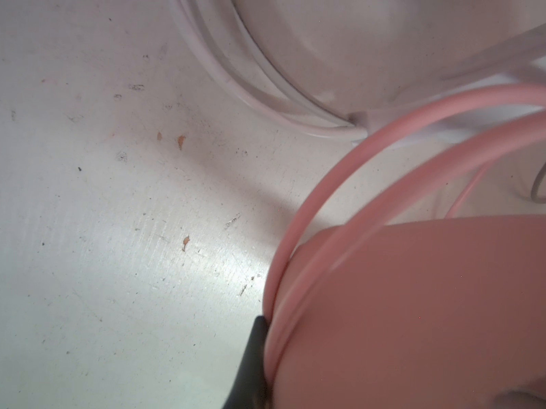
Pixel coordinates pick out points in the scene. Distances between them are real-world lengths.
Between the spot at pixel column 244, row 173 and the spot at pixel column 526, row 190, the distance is 265mm.
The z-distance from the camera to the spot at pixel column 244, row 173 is 155mm.
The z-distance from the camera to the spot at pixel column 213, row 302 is 176mm.
